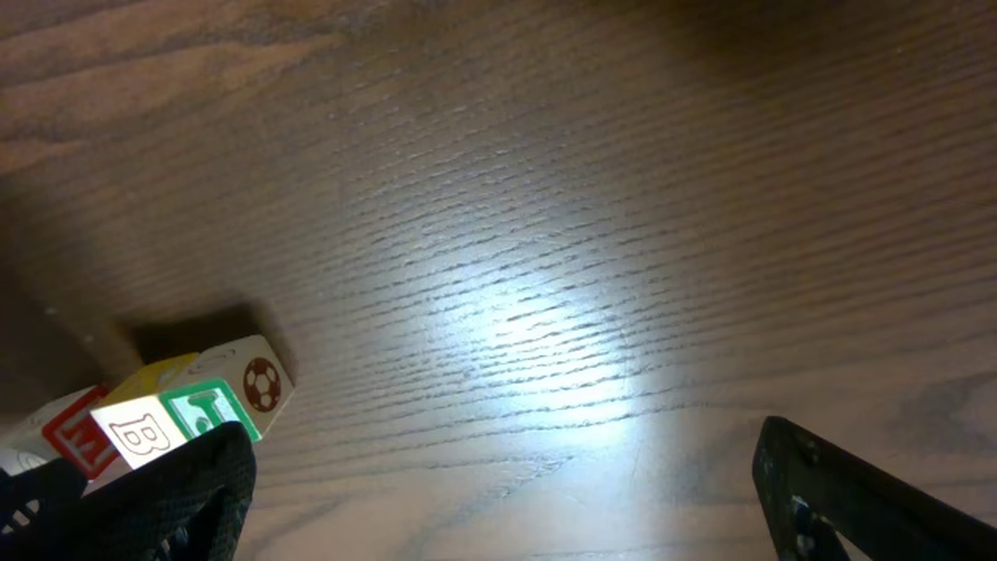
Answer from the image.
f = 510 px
**Along the approach direction, how far must the gripper still advance to reach the green-faced block at (203, 405)? Use a full sentence.**
In the pointing direction, the distance still to close between the jaws and the green-faced block at (203, 405) is 0.070 m.

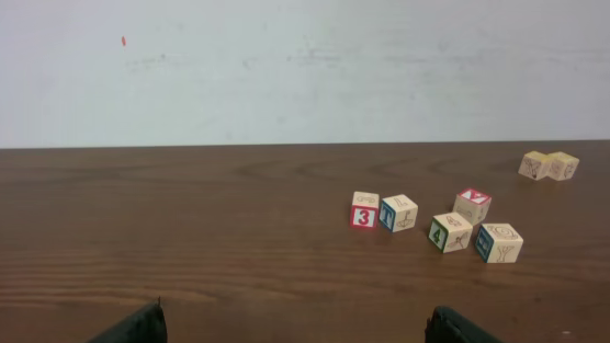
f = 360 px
**Along the approach direction, how far must the gripper still advance to reach the red-faced cube at (364, 206)? Use a full sentence.**
In the pointing direction, the distance still to close between the jaws and the red-faced cube at (364, 206) is 0.287 m.

